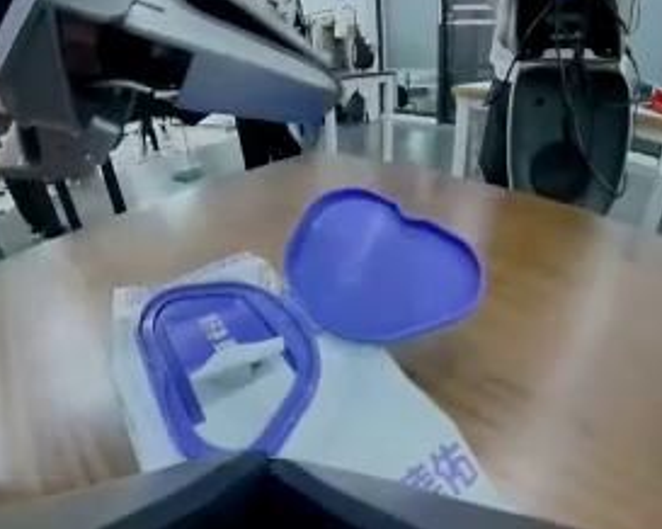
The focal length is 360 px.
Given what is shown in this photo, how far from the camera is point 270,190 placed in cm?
42.4

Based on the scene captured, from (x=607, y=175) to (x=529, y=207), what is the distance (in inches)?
26.83

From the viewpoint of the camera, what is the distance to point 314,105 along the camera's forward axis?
14.3 cm

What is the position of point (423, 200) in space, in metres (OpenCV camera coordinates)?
(0.094, -0.065, 0.370)

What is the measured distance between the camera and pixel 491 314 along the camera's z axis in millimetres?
210

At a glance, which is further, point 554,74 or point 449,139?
point 449,139

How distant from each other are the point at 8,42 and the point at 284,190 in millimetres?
345

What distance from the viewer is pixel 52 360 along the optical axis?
17.9 centimetres

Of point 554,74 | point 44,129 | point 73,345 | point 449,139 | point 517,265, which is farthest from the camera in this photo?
point 449,139

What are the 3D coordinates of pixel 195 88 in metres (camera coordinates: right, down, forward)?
(-0.048, -0.066, 0.121)

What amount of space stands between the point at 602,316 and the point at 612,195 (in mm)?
835

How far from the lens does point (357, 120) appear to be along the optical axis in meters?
4.33

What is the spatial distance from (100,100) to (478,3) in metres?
4.39

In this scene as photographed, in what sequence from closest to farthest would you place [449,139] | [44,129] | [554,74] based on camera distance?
1. [44,129]
2. [554,74]
3. [449,139]

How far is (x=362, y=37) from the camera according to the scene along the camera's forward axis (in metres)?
3.92

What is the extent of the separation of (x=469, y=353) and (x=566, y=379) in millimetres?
50

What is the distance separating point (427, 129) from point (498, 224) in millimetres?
3902

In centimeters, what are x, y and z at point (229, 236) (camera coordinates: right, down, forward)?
(-9.0, -2.5, 31.5)

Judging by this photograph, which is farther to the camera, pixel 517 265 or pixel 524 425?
pixel 517 265

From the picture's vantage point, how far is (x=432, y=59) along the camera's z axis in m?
3.87

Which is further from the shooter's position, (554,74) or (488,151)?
(488,151)

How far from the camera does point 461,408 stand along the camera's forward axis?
0.15m

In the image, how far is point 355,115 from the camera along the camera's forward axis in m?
4.30
